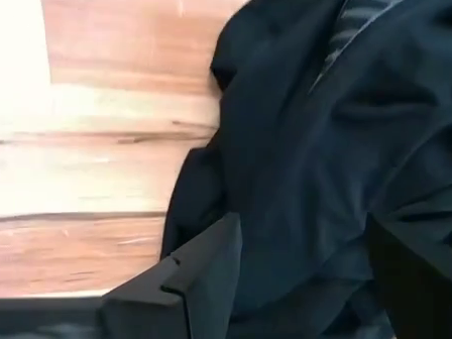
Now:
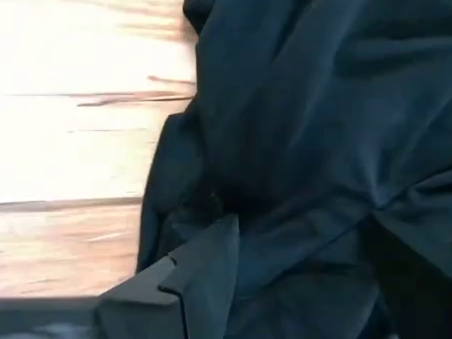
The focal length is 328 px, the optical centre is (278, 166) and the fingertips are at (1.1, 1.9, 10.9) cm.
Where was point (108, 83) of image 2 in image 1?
[141, 126]
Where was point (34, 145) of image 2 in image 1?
[82, 172]
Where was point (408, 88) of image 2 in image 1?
[385, 140]
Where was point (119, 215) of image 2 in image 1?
[144, 225]
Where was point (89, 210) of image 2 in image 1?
[122, 220]
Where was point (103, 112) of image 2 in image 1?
[136, 148]
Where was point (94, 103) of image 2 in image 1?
[130, 141]
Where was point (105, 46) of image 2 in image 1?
[140, 99]
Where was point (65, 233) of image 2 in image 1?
[102, 237]
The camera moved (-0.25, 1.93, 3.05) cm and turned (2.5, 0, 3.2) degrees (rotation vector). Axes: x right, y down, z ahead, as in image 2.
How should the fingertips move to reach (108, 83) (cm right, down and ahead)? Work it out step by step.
Same point in image 1: (141, 126)
Lens distortion: small
Corrected for the turn = (141, 126) rotated by (-2.5, 0, -3.2) degrees = (140, 148)
Parallax in y = 148 − 83 = 65 px
Pixels from centre = 148 − 166 = -18 px
Depth = (focal length × move down − pixels from centre × move ahead) ÷ parallax = (328 × 1.93 − (-18) × 3.05) ÷ 65 = (633.04 − (-54.9)) ÷ 65 = 687.94 ÷ 65 = 10.6 cm
Right of the camera = (x − centre x) × depth ÷ focal length = (108 − 278) × 10.6 ÷ 328 = -5.5 cm
Down from the camera = (y − centre y) × depth ÷ focal length = (83 − 166) × 10.6 ÷ 328 = -2.7 cm
From the fingertips = (right, down, depth) − fingertips = (-5.5, -2.7, 10.6) − (1.1, 1.9, 10.9) = (-6.6, -4.6, -0.3) cm
Is that point where the fingertips would close? no
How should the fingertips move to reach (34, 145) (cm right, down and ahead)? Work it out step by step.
Same point in image 1: (82, 172)
Lens distortion: small
Corrected for the turn = (82, 172) rotated by (-2.5, 0, -3.2) degrees = (83, 197)
Parallax in y = 197 − 145 = 52 px
Pixels from centre = 197 − 166 = 31 px
Depth = (focal length × move down − pixels from centre × move ahead) ÷ parallax = (328 × 1.93 − 31 × 3.05) ÷ 52 = (633.04 − 94.55) ÷ 52 = 538.49 ÷ 52 = 10.4 cm
Right of the camera = (x − centre x) × depth ÷ focal length = (34 − 278) × 10.4 ÷ 328 = -7.7 cm
Down from the camera = (y − centre y) × depth ÷ focal length = (145 − 166) × 10.4 ÷ 328 = -0.7 cm
From the fingertips = (right, down, depth) − fingertips = (-7.7, -0.7, 10.4) − (1.1, 1.9, 10.9) = (-8.8, -2.6, -0.5) cm
Is that point where the fingertips would close? no
